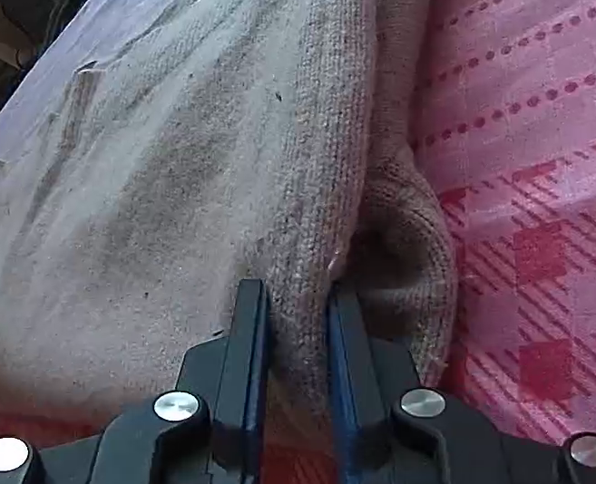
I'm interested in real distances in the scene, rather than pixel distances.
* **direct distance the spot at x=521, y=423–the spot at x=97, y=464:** 8.3cm
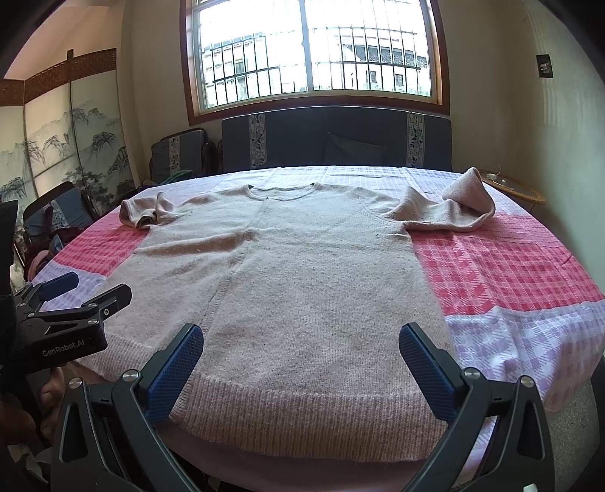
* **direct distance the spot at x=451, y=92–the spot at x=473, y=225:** 152.4cm
